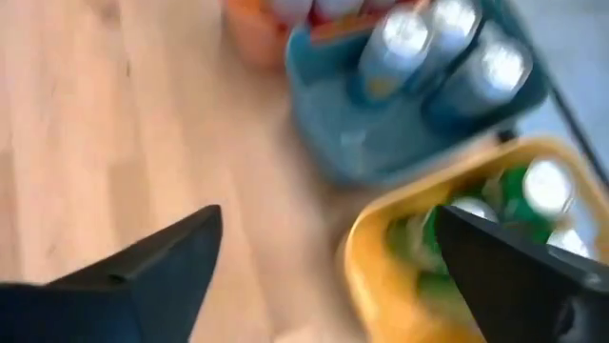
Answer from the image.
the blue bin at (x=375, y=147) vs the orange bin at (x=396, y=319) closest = the orange bin
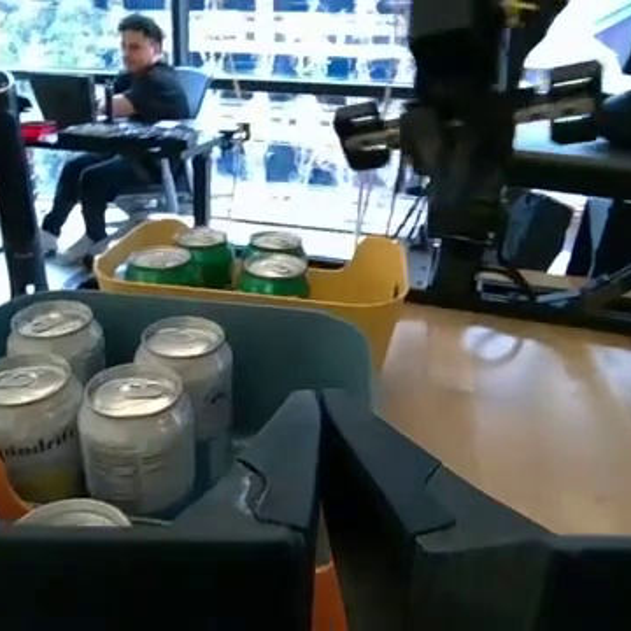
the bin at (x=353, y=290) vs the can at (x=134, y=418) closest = the can
